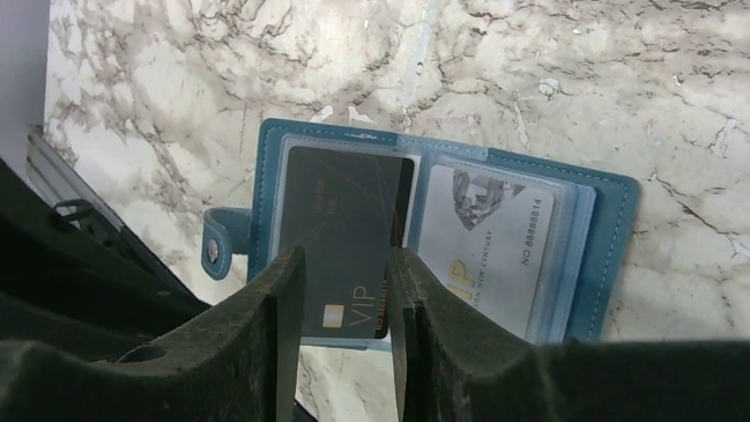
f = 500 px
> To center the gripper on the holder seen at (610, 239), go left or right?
Right.
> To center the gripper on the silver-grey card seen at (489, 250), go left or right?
Right.
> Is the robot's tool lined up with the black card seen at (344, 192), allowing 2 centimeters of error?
Nope.
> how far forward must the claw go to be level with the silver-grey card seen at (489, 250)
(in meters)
0.025 meters.
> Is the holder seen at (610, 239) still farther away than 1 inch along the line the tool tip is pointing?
Nope.
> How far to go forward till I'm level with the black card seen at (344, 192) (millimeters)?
55 millimeters.
